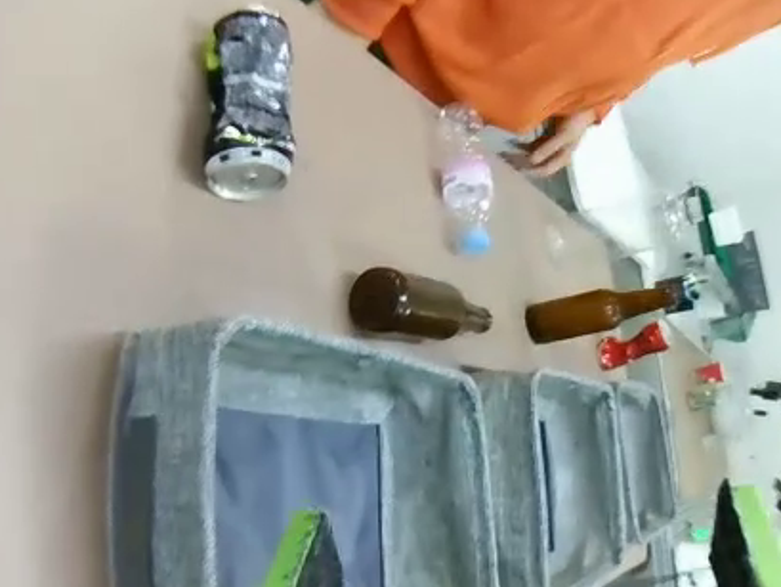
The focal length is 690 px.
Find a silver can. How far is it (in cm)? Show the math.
Position in the image: (253, 102)
Edge pixels: (209, 104), (290, 103)
Size in the image = √((290 - 209)² + (104 - 103)²) = 81 px
Real size ≈ 5.5 cm
Depth = focal length · real size / size in the image = 690 · 5.5 / 81 = 46.9 cm
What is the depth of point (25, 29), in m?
0.336
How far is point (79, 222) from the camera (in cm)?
35.5
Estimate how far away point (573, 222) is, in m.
1.136
